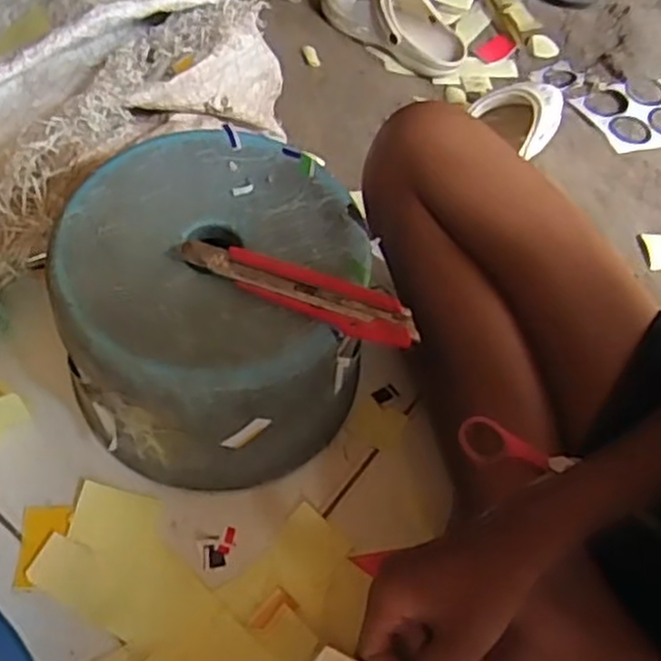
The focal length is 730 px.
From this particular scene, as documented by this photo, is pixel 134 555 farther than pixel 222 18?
No

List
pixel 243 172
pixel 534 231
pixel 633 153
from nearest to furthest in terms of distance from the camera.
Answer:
pixel 243 172, pixel 534 231, pixel 633 153

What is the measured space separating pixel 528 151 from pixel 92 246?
1.984 feet

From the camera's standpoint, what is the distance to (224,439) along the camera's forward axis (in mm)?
516

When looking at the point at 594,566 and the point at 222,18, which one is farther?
the point at 222,18

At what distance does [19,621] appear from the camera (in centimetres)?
52.3

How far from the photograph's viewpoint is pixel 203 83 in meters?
0.731

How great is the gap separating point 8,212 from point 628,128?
80.3 cm

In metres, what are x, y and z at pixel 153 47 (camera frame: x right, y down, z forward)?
(-0.176, -0.283, 0.709)

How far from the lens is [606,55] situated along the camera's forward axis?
108.9 centimetres

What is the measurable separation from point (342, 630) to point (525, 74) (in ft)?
2.807

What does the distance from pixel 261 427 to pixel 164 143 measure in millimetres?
229

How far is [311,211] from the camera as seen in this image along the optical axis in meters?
0.536

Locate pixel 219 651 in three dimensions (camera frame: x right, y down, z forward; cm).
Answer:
(-7.9, 22.7, 52.9)

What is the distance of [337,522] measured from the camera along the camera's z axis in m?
0.591

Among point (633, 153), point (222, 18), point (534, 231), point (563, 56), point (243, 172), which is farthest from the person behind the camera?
point (563, 56)

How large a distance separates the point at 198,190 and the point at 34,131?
161 millimetres

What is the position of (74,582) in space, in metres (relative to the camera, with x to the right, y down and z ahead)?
(-0.189, 0.186, 0.544)

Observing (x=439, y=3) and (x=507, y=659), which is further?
(x=439, y=3)

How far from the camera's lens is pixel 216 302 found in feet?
1.600

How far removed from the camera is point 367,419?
63.1 cm

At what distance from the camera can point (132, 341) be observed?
464 mm

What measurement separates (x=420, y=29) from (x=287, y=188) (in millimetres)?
648
